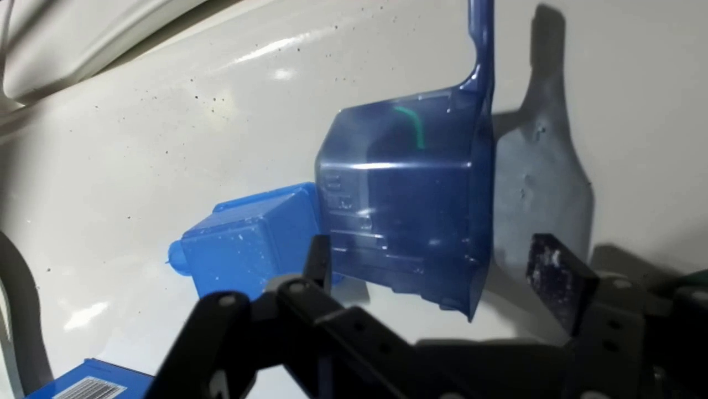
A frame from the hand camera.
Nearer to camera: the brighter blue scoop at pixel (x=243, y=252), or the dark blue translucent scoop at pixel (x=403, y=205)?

That would be the dark blue translucent scoop.

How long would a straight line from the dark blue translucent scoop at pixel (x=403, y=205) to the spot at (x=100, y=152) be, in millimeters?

Close to 239 mm.

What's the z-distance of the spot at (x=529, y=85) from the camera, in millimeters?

Its depth is about 184 mm.

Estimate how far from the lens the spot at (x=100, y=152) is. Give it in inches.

11 in or so.

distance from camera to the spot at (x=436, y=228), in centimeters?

It's roughly 15 cm from the lens.

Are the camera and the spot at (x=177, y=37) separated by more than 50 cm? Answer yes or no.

No

